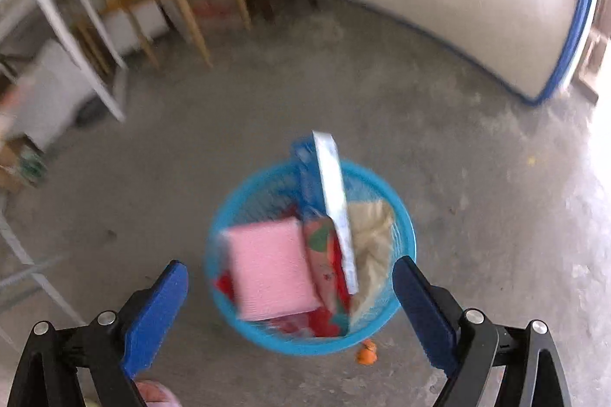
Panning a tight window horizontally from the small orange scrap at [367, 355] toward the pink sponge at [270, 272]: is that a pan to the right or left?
Left
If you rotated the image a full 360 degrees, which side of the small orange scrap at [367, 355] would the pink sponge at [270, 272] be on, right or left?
Left
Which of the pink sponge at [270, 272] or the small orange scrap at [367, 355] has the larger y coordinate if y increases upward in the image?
The pink sponge
